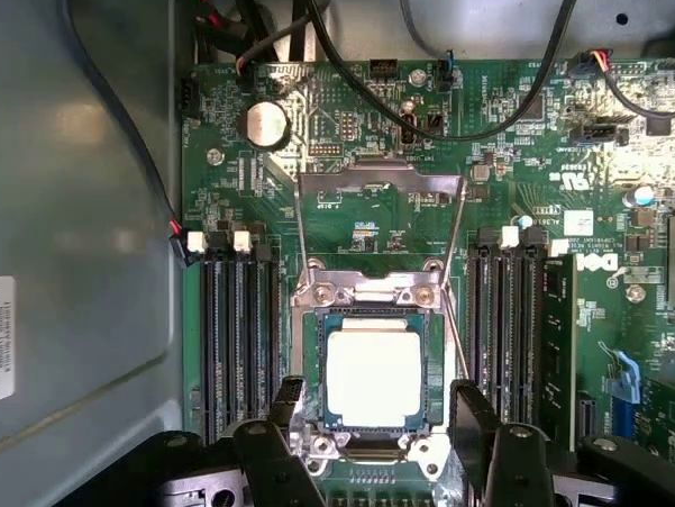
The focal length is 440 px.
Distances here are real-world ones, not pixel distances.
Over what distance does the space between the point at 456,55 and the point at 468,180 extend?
0.065 m

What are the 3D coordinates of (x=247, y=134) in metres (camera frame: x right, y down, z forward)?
(-0.041, -0.054, 0.203)

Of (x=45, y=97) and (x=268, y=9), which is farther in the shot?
(x=268, y=9)

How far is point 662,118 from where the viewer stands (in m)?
0.186

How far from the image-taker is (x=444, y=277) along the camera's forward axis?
0.192 metres

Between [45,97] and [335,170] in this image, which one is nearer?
[45,97]

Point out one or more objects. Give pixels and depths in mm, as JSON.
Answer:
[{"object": "green motherboard", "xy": [522, 133], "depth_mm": 202}, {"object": "grey case wall", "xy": [85, 211], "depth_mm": 141}, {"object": "cpu", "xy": [372, 377], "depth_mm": 198}]

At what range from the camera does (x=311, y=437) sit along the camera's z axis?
202 mm

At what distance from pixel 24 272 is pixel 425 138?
0.531ft

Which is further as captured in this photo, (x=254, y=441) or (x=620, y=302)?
(x=620, y=302)

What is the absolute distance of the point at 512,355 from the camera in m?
0.200

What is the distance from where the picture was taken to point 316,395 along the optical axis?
207mm

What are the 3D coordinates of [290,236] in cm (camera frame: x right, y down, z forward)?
(-2.2, -0.8, 20.8)

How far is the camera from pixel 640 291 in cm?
19.8

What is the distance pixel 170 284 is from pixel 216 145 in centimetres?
6.8

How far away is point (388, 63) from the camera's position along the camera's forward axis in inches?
7.93

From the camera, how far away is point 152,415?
0.186 metres

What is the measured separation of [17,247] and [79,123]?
4.7 cm
